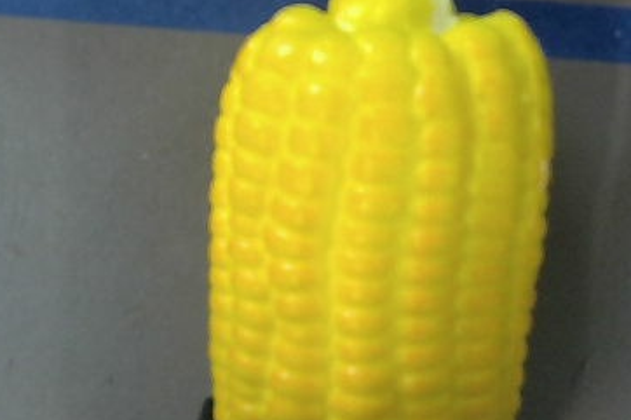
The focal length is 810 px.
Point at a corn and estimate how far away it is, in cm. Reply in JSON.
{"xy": [384, 128], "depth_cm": 10.6}
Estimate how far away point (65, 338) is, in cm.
15.8
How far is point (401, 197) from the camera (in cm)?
10.8
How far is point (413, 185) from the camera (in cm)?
10.7
